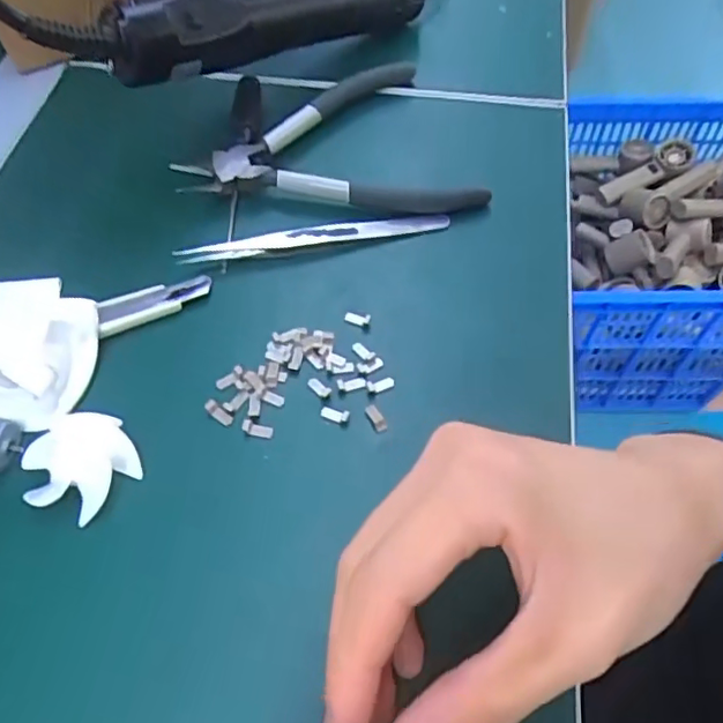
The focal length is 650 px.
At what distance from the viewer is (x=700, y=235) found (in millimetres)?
952

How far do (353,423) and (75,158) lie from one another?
0.255m

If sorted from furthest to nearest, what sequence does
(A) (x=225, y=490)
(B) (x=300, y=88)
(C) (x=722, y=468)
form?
(B) (x=300, y=88), (A) (x=225, y=490), (C) (x=722, y=468)

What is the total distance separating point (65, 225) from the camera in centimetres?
41.4

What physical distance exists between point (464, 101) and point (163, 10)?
0.547ft

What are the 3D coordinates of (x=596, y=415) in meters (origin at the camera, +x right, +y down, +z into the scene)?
(0.363, 0.083, 1.007)

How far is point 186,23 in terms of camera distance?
29.5 centimetres

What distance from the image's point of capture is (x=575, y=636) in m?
0.173

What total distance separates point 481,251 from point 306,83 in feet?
0.490

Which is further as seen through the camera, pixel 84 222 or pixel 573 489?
pixel 84 222

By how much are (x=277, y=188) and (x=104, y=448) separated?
152mm

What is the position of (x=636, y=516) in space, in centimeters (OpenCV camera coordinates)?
(7.7, 4.4, 18.3)

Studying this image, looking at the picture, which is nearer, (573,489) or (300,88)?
(573,489)

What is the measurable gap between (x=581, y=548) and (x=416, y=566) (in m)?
0.046

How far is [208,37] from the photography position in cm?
30.4

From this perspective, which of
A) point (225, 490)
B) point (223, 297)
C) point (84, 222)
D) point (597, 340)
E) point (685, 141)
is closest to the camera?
point (225, 490)

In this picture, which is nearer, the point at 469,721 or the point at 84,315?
the point at 469,721

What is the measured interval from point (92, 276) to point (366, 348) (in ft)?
0.790

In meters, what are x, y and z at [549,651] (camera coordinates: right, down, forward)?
(0.050, 0.077, 0.172)

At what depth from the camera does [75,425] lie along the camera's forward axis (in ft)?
0.834

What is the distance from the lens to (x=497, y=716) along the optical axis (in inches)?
6.66

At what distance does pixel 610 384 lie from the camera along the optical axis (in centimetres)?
101.1

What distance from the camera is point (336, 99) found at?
1.148 ft
